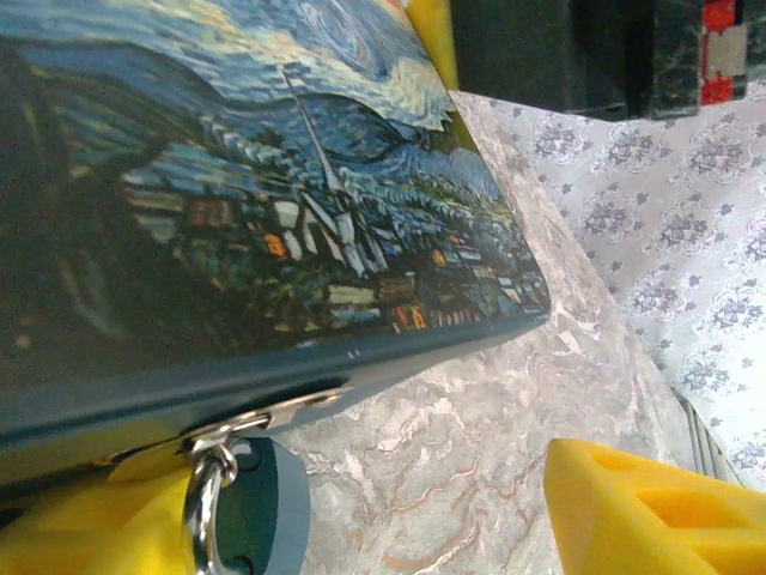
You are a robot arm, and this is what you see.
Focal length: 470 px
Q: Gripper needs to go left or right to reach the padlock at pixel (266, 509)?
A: left
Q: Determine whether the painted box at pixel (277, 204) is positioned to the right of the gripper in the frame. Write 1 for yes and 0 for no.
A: 0
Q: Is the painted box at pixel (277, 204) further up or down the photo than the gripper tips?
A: up
